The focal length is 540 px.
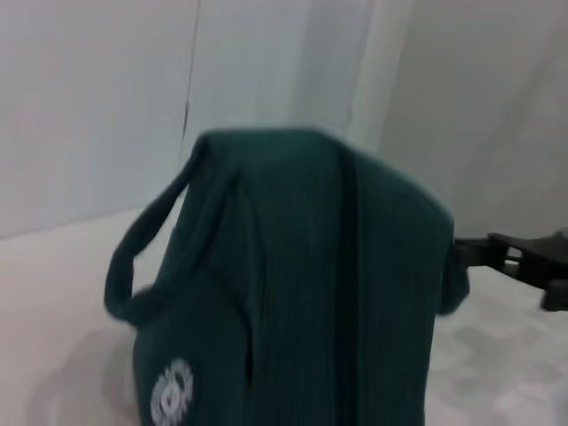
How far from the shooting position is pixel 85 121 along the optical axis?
60.4 cm

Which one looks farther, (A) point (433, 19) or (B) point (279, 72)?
(A) point (433, 19)

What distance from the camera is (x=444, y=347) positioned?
518mm

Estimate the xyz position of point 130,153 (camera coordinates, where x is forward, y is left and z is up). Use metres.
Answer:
(0.684, 0.188, 0.079)

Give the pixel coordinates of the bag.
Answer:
(292, 292)

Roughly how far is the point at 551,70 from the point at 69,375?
1394 mm

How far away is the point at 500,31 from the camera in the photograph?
4.628 feet

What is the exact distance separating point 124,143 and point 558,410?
537 mm

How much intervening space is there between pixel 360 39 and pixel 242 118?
48.1cm

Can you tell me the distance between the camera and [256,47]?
0.864 metres

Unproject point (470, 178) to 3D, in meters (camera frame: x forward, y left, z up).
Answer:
(1.497, -0.528, 0.101)

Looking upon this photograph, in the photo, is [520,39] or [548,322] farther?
[520,39]

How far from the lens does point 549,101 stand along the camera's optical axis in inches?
54.91

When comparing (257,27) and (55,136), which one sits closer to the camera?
(55,136)

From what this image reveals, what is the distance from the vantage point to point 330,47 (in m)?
1.107

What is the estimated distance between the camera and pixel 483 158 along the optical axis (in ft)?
4.841

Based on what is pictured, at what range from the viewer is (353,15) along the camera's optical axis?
1.156 metres

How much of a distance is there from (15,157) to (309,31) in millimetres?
628
